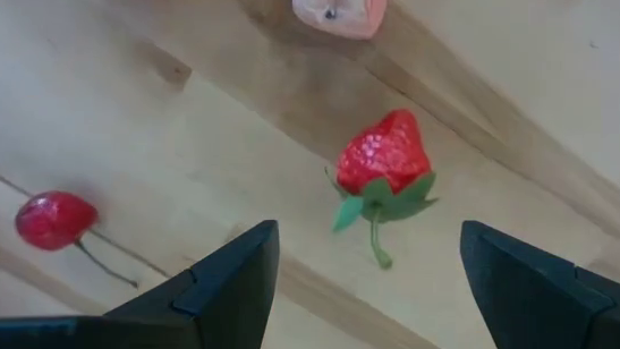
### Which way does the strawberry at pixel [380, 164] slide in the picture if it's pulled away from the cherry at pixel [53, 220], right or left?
right

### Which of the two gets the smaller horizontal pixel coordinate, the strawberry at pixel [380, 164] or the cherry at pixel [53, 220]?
the cherry

